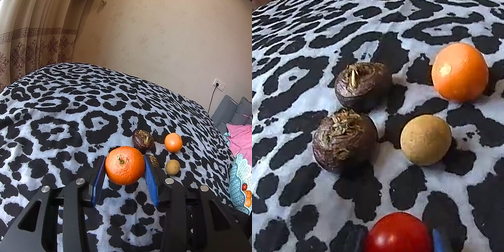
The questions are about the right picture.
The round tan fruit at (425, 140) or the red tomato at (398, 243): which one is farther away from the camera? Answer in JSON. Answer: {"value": "round tan fruit"}
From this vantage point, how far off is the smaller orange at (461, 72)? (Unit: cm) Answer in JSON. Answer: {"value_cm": 16.5}
